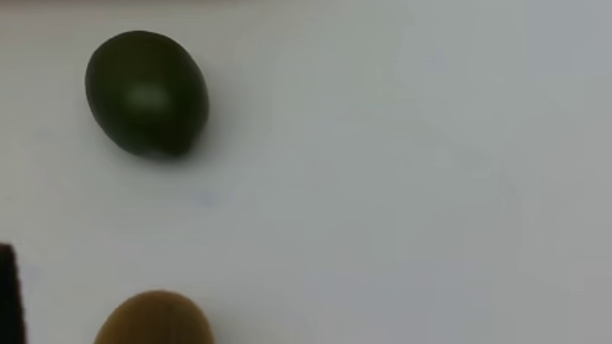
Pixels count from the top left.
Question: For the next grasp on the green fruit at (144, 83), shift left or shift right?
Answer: left

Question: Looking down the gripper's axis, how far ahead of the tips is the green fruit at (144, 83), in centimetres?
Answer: 29.5

